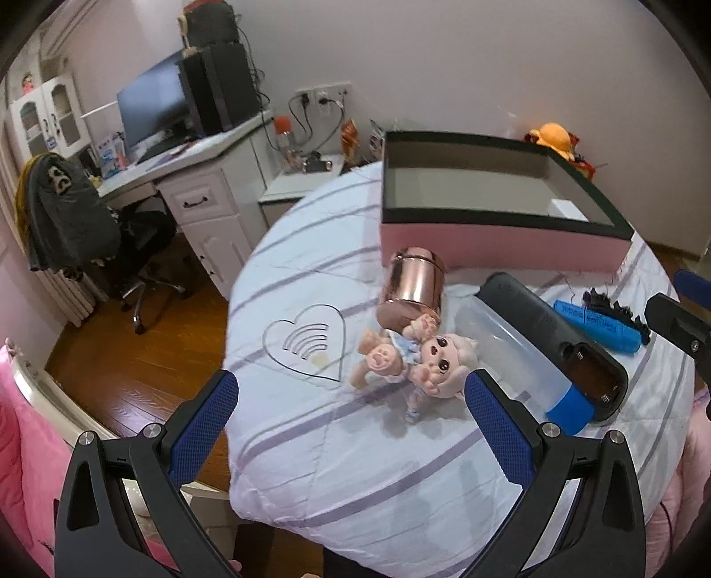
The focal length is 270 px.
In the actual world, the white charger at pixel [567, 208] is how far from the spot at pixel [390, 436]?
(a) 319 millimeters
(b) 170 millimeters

(a) 319 millimeters

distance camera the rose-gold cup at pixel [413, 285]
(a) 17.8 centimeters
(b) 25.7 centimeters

(a) 17.8 centimeters

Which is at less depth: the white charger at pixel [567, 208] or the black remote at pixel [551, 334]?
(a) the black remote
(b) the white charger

(a) the black remote

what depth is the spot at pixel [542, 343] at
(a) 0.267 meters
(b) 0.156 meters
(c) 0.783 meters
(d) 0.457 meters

(b) 0.156 meters

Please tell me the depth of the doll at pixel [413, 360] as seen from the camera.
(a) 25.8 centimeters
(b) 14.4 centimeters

(b) 14.4 centimeters

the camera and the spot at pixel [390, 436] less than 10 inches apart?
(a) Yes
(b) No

(a) Yes

